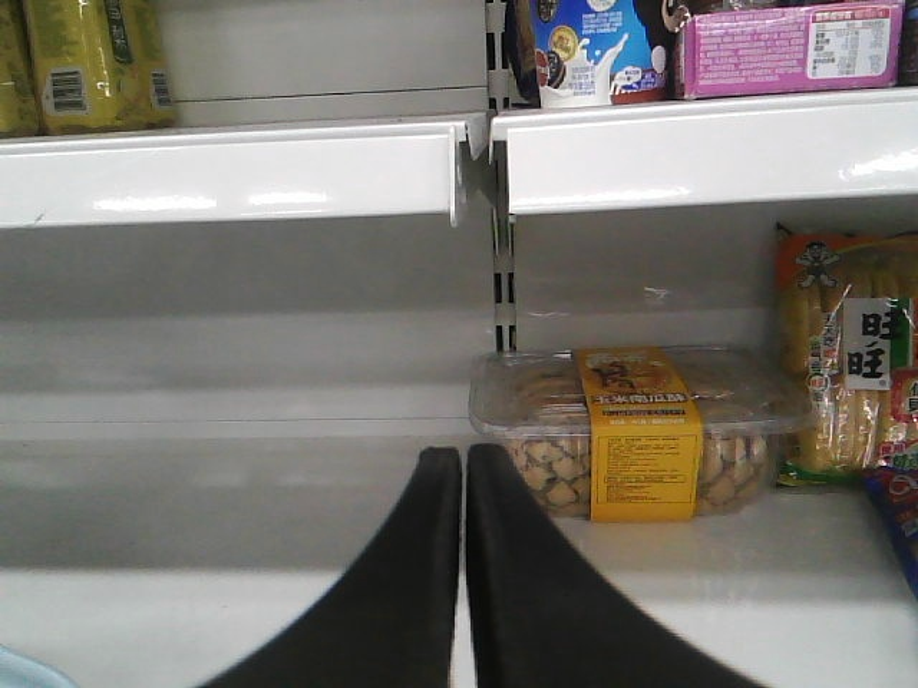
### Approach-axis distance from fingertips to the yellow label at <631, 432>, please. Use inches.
Around 12.5 in.

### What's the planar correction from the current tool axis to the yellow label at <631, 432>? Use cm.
Right 11.9 cm / down 17.2 cm.

